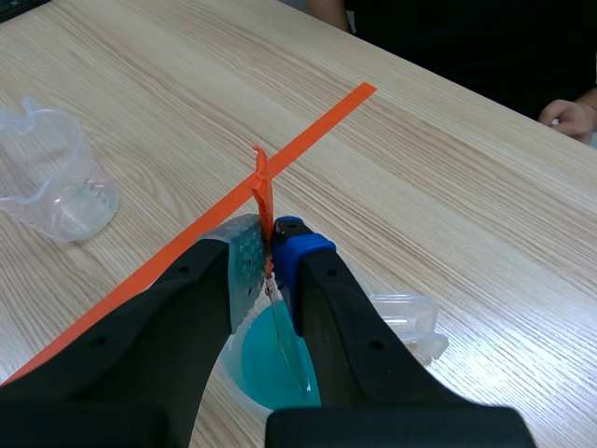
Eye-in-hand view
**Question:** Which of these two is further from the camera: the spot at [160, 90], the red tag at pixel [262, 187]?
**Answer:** The spot at [160, 90].

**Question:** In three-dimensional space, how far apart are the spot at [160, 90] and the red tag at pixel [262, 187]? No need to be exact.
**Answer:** ~39 cm.

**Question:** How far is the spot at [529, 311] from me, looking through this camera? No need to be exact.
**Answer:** ~29 cm.

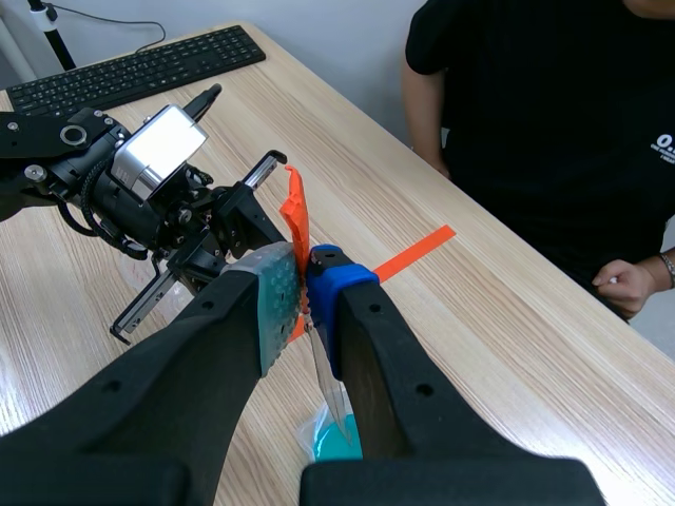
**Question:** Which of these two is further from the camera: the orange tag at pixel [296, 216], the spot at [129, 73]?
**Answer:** The spot at [129, 73].

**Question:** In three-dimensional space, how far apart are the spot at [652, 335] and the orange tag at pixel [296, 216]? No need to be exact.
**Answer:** ~156 cm.

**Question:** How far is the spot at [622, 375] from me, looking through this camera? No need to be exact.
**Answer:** ~44 cm.

